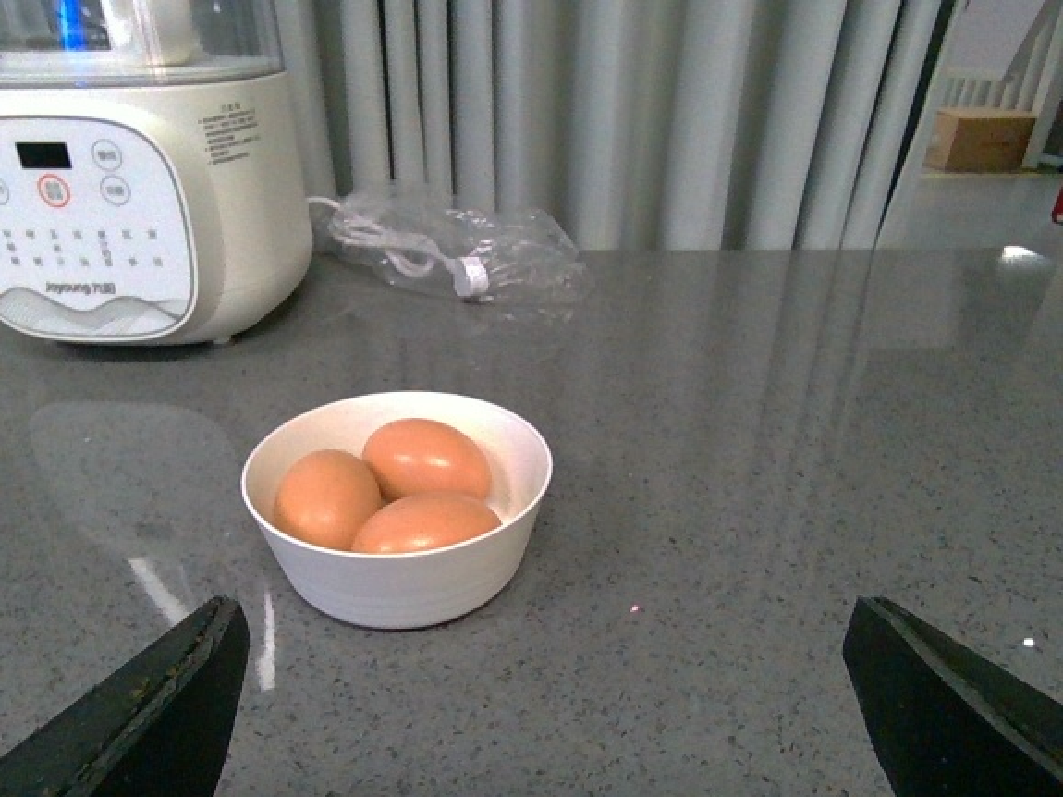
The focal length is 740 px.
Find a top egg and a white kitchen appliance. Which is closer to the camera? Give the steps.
Top egg: pixel (411, 453), depth ≈ 30.2 cm
White kitchen appliance: pixel (115, 156), depth ≈ 40.3 cm
Depths: 30.2 < 40.3
Closer to the camera: top egg
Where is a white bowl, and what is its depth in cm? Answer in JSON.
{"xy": [431, 587], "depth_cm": 24.9}
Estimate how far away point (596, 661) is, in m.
0.259
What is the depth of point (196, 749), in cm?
8.7
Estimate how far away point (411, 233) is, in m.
0.626
